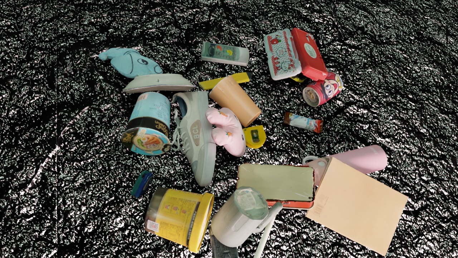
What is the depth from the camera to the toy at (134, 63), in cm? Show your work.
Edges: (98, 55), (162, 73)
True size across the view ~ 16.8 cm
Apparent size = sqrt((162 - 98)**2 + (73 - 55)**2) = 66 px
Focal length ~ 330 px
Distance from the camera = focal length * true size / apparent size = 330 * 16.8 / 66 = 84.0 cm
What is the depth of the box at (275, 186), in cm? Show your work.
Edges: (236, 183), (314, 188)
True size across the view ~ 17.2 cm
Apparent size = sqrt((314 - 236)**2 + (188 - 183)**2) = 78 px
Distance from the camera = focal length * true size / apparent size = 330 * 17.2 / 78 = 72.8 cm
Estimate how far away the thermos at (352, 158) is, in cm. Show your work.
Edges: (303, 165), (380, 146)
True size across the view ~ 19.5 cm
Apparent size = sqrt((380 - 303)**2 + (165 - 146)**2) = 79 px
Distance from the camera = focal length * true size / apparent size = 330 * 19.5 / 79 = 81.5 cm
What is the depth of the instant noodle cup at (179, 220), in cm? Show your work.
Edges: (148, 204), (207, 224)
True size across the view ~ 12.7 cm
Apparent size = sqrt((207 - 148)**2 + (224 - 204)**2) = 62 px
Distance from the camera = focal length * true size / apparent size = 330 * 12.7 / 62 = 67.6 cm
